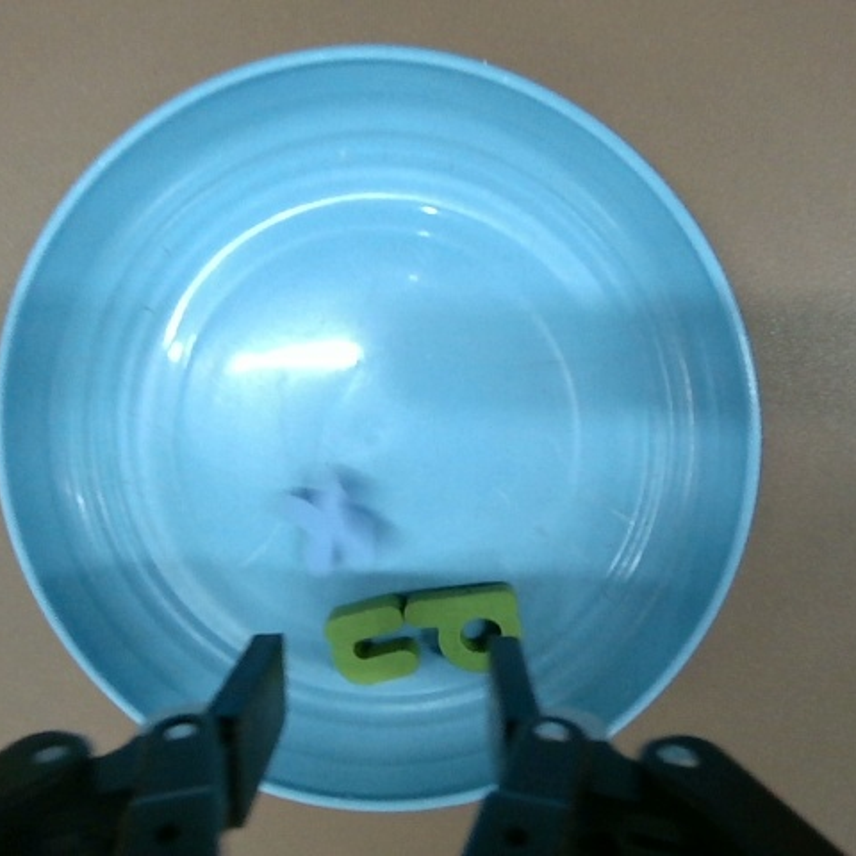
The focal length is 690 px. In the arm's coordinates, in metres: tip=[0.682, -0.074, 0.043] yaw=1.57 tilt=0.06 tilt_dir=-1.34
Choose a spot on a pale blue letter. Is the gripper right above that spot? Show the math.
Pale blue letter: pixel (334, 521)
Spot straight below the gripper: (398, 636)
Gap right in the image ≈ -0.018 m
Gap up in the image ≈ 0.034 m
Image right, in the arm's axes = (cos(yaw), sin(yaw)) = (cos(1.57), sin(1.57)) = (0.001, 1.000)
Image up, in the arm's axes = (-sin(yaw), cos(yaw)) = (-1.000, 0.001)
Move = gap right × image right + gap up × image up = -0.018 × (0.001, 1.000) + 0.034 × (-1.000, 0.001) = (-0.034, -0.018) m
Goal = tip + move = (0.682, -0.074) + (-0.034, -0.018) = (0.648, -0.092) m
Distance to move = √((-0.034)² + (-0.018)²) = 0.038 m
Lined up (within 0.02 m)? 0.038 ≥ 0.02, so no
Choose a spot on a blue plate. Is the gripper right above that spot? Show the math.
Blue plate: pixel (120, 270)
Spot straight below the gripper: (398, 636)
Gap right in the image ≈ -0.072 m
Gap up in the image ≈ 0.106 m
Image right, in the arm's axes = (cos(yaw), sin(yaw)) = (cos(1.57), sin(1.57)) = (0.001, 1.000)
Image up, in the arm's axes = (-sin(yaw), cos(yaw)) = (-1.000, 0.001)
Move = gap right × image right + gap up × image up = -0.072 × (0.001, 1.000) + 0.106 × (-1.000, 0.001) = (-0.106, -0.072) m
Goal = tip + move = (0.682, -0.074) + (-0.106, -0.072) = (0.576, -0.146) m
Distance to move = √((-0.106)² + (-0.072)²) = 0.128 m
Lined up (within 0.02 m)? 0.128 ≥ 0.02, so no
